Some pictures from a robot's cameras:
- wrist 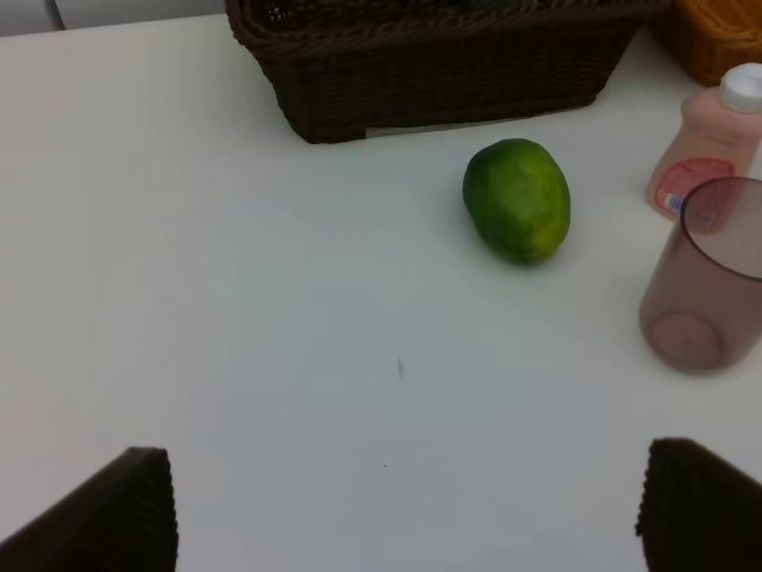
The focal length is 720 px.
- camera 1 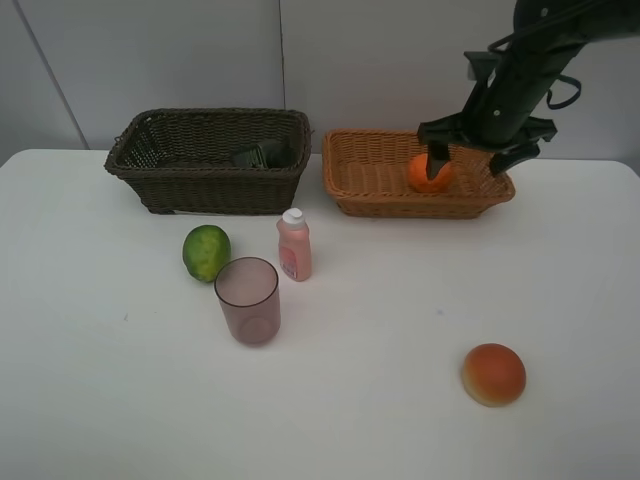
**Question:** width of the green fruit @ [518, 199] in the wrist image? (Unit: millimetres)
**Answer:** Best guess: 63 mm.

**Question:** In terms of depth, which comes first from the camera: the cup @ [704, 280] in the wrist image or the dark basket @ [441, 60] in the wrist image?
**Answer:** Pretty sure it's the cup.

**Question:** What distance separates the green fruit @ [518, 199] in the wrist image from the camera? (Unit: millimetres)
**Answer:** It's 439 mm away.

